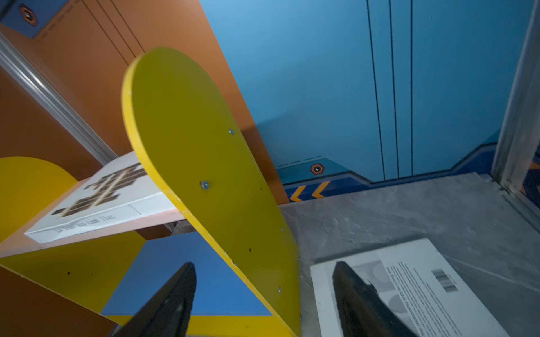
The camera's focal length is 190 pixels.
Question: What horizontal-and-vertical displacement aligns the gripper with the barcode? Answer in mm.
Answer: right: 334 mm and down: 248 mm

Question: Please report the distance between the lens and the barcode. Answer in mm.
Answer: 356 mm

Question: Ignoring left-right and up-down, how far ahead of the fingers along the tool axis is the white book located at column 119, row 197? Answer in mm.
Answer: 129 mm

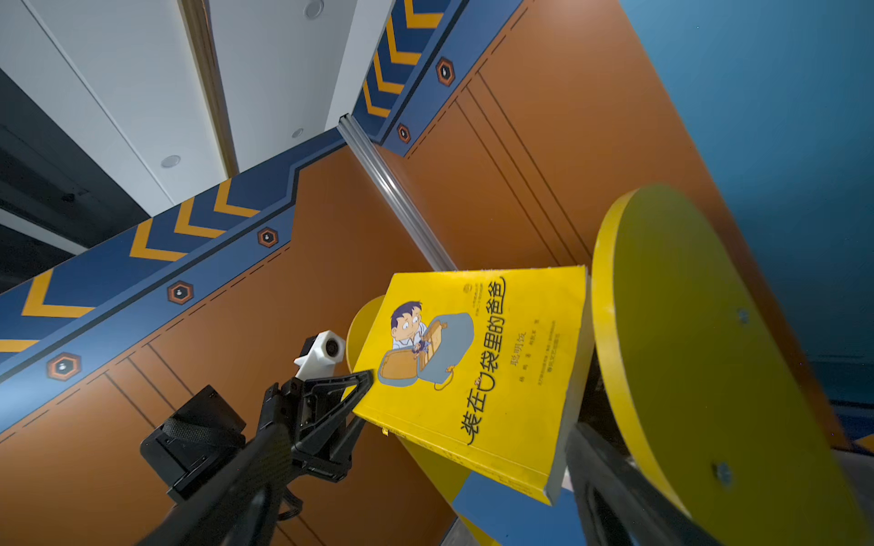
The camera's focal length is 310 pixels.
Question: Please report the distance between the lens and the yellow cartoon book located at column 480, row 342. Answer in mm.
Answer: 241 mm

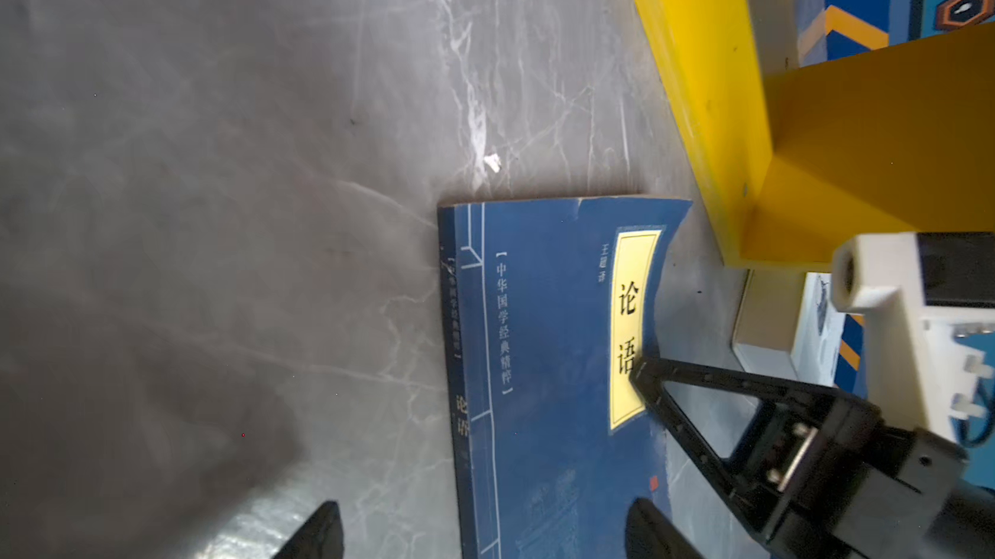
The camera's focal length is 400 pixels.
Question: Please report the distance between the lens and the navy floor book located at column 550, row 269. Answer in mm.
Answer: 154 mm

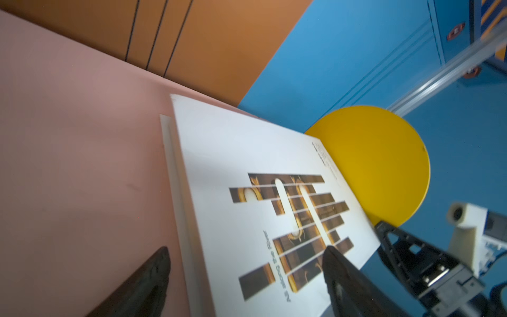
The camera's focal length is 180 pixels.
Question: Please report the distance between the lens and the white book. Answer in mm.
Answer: 142 mm

